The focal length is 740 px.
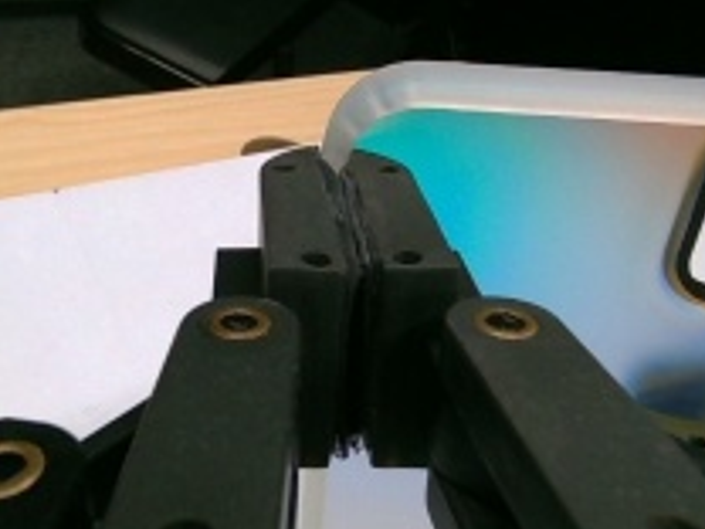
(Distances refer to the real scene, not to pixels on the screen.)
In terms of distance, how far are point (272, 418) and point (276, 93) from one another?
45.6cm

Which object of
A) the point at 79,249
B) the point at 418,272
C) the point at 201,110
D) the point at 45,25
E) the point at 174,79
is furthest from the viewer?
the point at 45,25

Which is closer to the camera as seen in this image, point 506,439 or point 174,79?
point 506,439

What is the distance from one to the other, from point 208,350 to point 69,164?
353 mm

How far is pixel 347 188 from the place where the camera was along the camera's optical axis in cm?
10.5

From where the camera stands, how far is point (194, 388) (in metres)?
0.064

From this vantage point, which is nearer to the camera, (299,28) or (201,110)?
(201,110)

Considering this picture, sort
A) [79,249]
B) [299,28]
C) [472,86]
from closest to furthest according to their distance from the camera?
1. [472,86]
2. [79,249]
3. [299,28]

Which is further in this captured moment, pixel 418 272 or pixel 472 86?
pixel 472 86

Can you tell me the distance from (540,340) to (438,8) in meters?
1.259

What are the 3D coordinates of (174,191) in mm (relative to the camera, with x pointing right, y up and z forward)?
(-91, 37, 368)

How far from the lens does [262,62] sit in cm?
78.4

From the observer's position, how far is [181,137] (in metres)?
0.432

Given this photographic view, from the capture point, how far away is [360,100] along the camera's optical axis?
11.6 cm

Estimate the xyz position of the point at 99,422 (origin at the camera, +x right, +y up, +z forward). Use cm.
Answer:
(-9.3, -5.8, 26.7)

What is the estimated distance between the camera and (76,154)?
15.47 inches

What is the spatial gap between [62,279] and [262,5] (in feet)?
2.601

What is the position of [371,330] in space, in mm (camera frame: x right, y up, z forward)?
(2, -7, 85)

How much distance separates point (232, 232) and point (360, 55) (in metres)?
0.665

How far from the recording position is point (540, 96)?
0.112m

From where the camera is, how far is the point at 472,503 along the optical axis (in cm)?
7.5

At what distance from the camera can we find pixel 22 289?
29.8cm

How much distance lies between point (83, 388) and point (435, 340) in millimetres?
225
